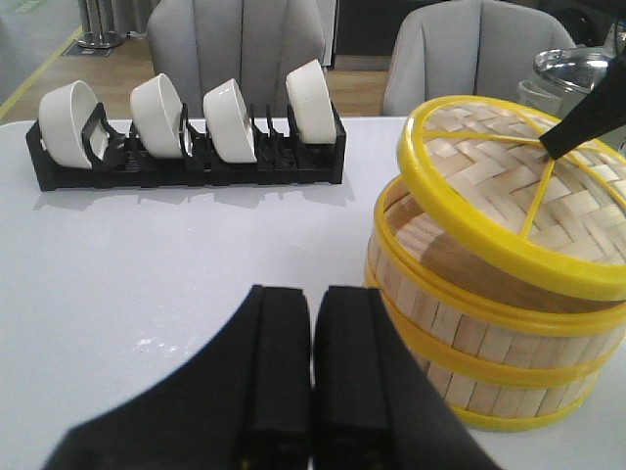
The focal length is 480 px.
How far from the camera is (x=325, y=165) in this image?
688mm

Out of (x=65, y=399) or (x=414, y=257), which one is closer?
(x=414, y=257)

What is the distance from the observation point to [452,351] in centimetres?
36.0

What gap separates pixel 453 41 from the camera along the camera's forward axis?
3.423 ft

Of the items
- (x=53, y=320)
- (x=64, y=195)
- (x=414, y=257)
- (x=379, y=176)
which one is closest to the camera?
(x=414, y=257)

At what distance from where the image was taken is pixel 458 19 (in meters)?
1.049

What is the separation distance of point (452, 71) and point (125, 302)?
33.61 inches

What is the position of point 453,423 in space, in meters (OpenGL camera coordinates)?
(0.021, -0.032, -0.073)

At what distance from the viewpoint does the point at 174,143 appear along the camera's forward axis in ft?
2.084

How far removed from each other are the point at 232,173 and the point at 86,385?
336mm

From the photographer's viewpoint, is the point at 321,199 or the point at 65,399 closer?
the point at 65,399

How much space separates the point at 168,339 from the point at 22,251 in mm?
221

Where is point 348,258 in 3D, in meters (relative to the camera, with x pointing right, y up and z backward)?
(0.041, -0.052, -0.558)

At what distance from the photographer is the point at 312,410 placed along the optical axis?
80 mm

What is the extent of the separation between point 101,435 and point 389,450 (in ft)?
0.131

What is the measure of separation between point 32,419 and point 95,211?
0.940 feet

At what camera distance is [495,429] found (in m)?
0.391

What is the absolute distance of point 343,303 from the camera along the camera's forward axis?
10.4cm

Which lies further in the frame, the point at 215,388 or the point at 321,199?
the point at 321,199

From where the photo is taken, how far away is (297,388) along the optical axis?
7.8cm

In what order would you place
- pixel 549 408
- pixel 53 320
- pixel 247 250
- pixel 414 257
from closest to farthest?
pixel 414 257 → pixel 549 408 → pixel 53 320 → pixel 247 250

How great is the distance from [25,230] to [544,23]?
3.476ft

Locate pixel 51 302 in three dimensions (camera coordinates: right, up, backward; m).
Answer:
(-0.257, -0.087, -0.474)
